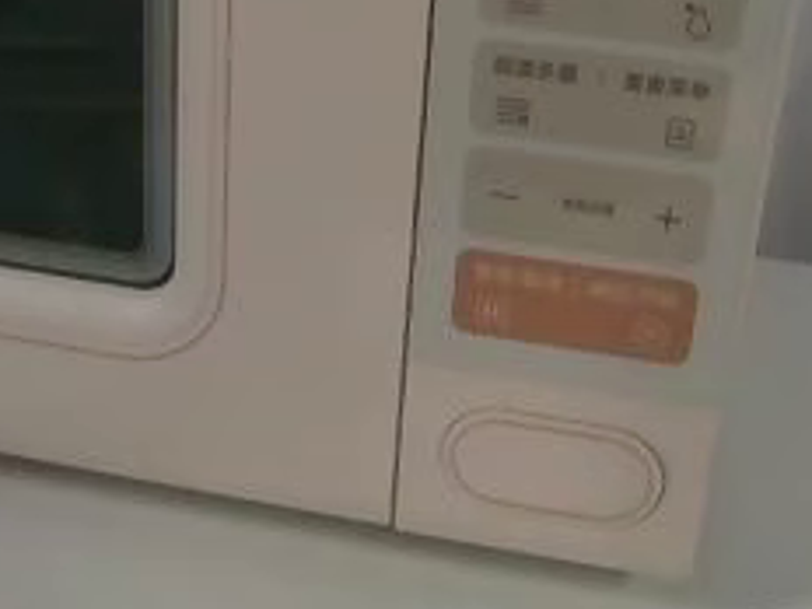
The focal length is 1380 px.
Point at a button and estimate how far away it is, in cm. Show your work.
Pixel: (519, 460)
Edges: (442, 446), (663, 486)
Size in the image = sqrt((663 - 442)**2 + (486 - 446)**2) = 225 px
Actual size ~ 5.7 cm
Distance = focal length * actual size / size in the image = 1380 * 5.7 / 225 = 35.0 cm
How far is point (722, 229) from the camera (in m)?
0.32
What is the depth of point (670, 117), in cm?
31.3
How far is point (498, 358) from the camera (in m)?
0.34
